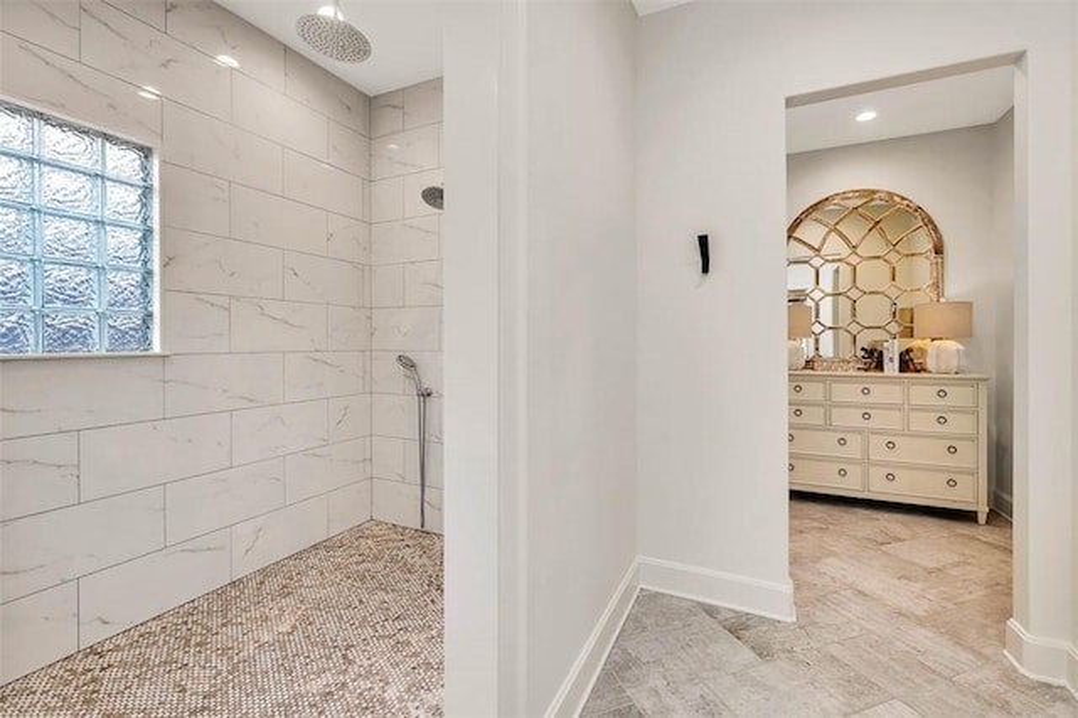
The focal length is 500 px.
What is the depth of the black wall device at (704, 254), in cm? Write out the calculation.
Edge pixels: (702, 233), (706, 275)
Physical span: about 18.3 cm
Apparent span = sqrt((706 - 702)^2 + (275 - 233)^2) = 42 px
Distance from the camera = focal length * physical span / apparent span = 500 * 18.3 / 42 = 217.9 cm
